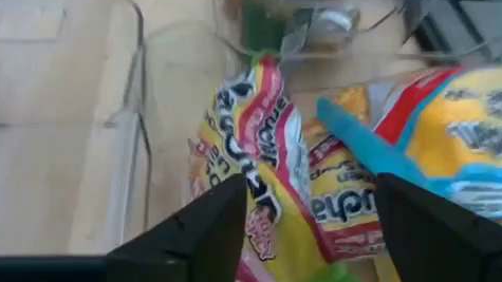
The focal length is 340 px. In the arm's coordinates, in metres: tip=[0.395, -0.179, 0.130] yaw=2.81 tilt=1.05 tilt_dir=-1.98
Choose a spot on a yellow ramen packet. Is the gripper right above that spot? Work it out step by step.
Yellow ramen packet: at (259, 164)
Where the gripper would land: (299, 212)
Gap right in the image: about -0.016 m
Gap up in the image: about 0.019 m
Image right, in the arm's axes = (cos(yaw), sin(yaw)) = (cos(2.81), sin(2.81)) = (-0.946, 0.326)
Image up, in the arm's axes = (-sin(yaw), cos(yaw)) = (-0.326, -0.946)
Move = gap right * image right + gap up * image up = -0.016 * (-0.946, 0.326) + 0.019 * (-0.326, -0.946) = (0.009, -0.023) m
Target = tip + move = (0.395, -0.179) + (0.009, -0.023) = (0.404, -0.202) m
Length of the move = sqrt(0.009^2 + (-0.023)^2) = 0.025 m
Lined up (within 0.02 m)? 0.025 >= 0.02, so no
